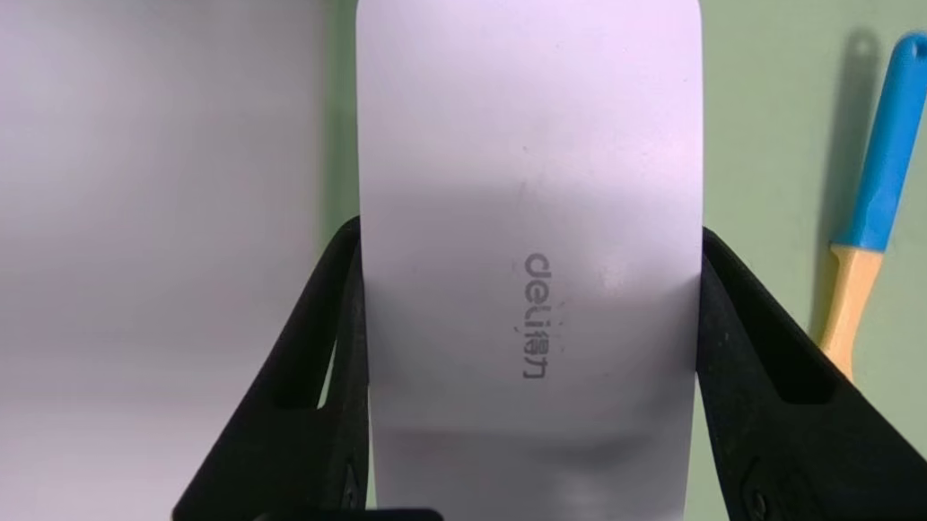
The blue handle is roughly 1.4 cm across.
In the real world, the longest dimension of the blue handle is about 7.6 cm.
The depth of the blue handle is 19.6 cm.
